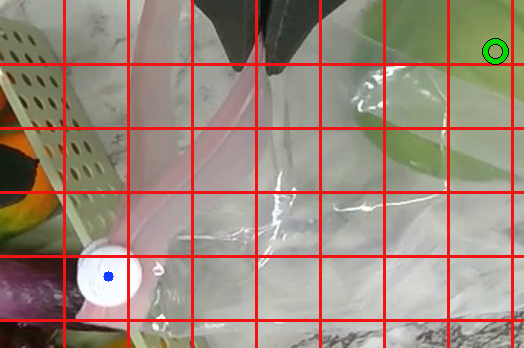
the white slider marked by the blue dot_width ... 0.016 meters.
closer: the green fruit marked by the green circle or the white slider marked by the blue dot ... The white slider.
